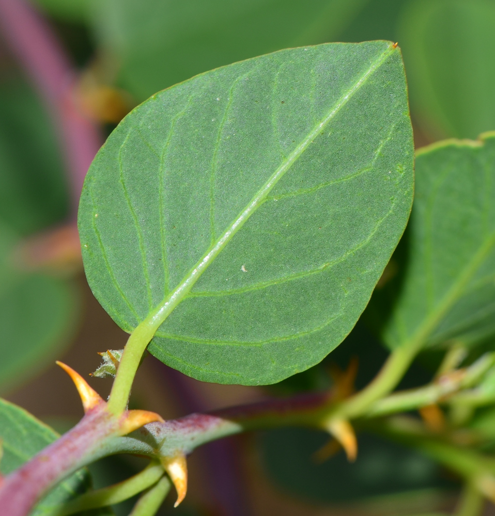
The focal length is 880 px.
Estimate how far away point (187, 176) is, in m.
0.088
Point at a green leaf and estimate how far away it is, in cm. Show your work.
Position in the image: (252, 209)
Endpoints: (130, 330), (399, 54)
Apparent size = √((399 - 130)² + (330 - 54)²) = 385 px
True size ≈ 3.9 cm
Distance = focal length × true size / apparent size = 880 × 3.9 / 385 = 8.9 cm
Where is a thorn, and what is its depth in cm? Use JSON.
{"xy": [82, 388], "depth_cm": 8.5}
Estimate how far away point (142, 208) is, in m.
0.089
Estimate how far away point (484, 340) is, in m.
0.118
